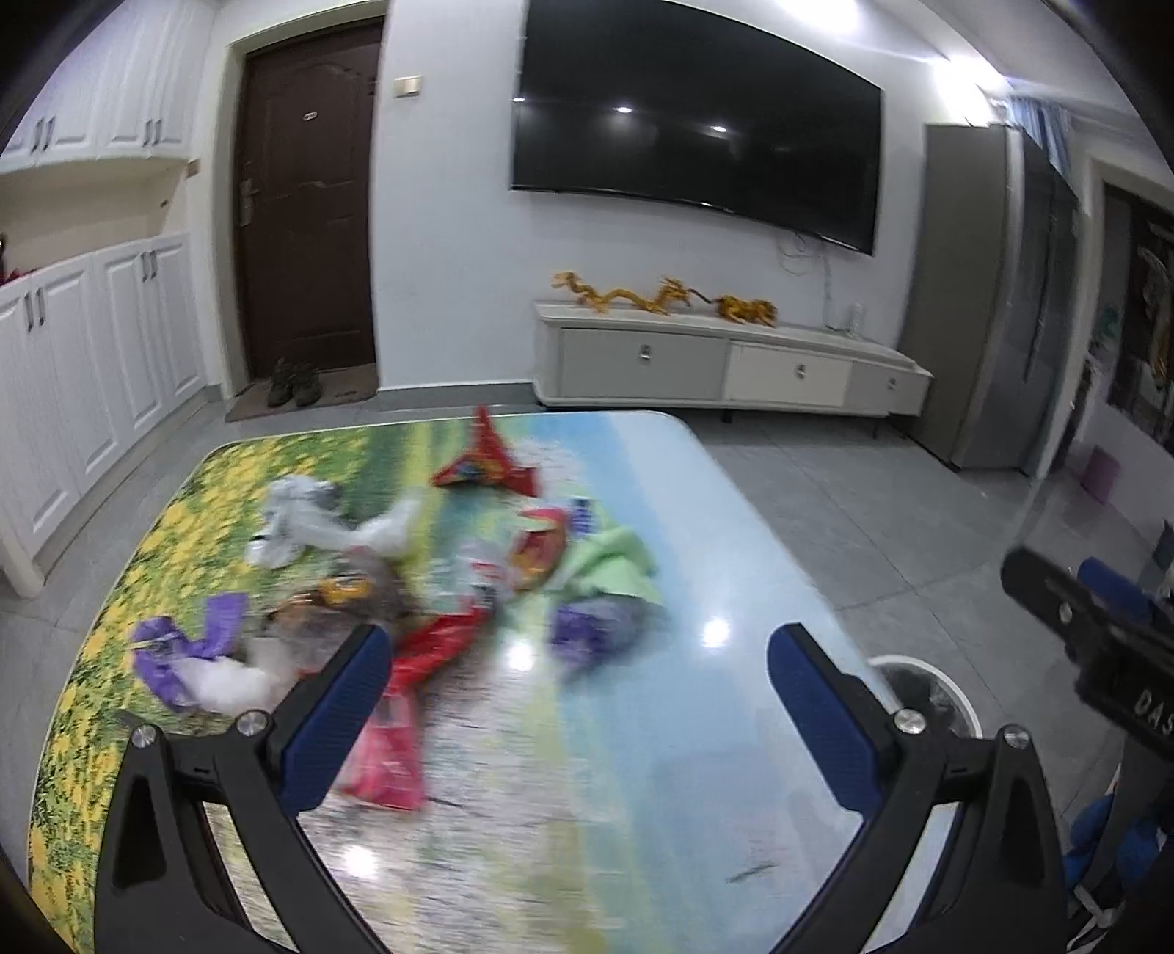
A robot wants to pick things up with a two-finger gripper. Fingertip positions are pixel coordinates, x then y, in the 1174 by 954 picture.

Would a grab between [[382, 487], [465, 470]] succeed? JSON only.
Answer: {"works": false, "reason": "finger_hits_object"}

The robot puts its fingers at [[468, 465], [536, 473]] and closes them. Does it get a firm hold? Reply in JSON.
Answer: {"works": false, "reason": "slips"}

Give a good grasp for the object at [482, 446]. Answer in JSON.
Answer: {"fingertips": [[453, 445], [518, 451]]}

